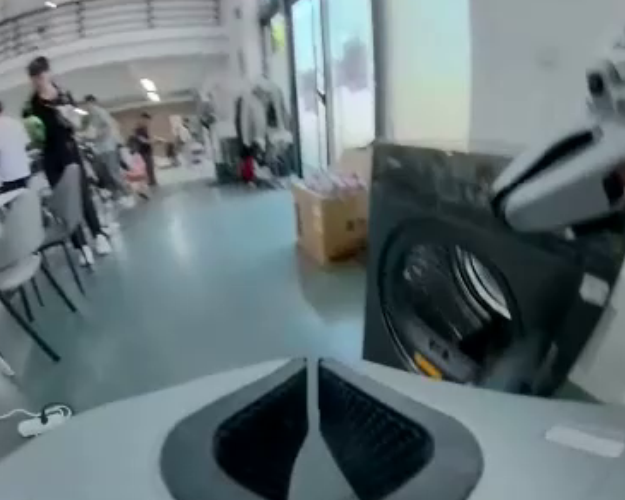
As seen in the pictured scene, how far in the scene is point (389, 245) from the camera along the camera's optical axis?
694 mm

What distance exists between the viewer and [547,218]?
13.4 centimetres

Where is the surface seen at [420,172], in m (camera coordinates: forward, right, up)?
(0.519, 0.232, 0.166)

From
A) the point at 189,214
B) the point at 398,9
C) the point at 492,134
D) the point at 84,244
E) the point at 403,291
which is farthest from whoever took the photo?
the point at 189,214

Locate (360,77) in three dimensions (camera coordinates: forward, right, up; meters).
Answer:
(2.040, 0.436, 1.550)

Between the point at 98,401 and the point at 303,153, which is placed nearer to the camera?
the point at 98,401

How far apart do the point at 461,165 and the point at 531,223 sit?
33.4cm

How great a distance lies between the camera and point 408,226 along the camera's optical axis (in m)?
0.60

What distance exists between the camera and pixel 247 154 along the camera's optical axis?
3959 mm

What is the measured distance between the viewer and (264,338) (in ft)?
3.83

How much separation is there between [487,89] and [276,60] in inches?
137.35

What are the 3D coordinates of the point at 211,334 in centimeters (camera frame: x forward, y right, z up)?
(117.9, -48.5, -41.3)

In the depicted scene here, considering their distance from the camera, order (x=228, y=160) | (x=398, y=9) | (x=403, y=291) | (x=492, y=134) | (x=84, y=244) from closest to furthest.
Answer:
1. (x=403, y=291)
2. (x=492, y=134)
3. (x=398, y=9)
4. (x=84, y=244)
5. (x=228, y=160)

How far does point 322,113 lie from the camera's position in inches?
105.21

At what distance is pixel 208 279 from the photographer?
161.4 cm

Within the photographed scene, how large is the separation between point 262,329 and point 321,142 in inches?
92.85

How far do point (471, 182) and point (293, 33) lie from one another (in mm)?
3553

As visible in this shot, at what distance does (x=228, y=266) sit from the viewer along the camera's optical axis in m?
1.76

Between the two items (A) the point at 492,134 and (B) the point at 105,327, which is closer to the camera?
(A) the point at 492,134

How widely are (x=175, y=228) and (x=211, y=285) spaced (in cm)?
125.5

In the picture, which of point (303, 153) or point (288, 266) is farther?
point (303, 153)

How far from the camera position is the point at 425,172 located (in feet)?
1.65

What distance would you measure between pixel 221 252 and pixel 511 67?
2.11 m
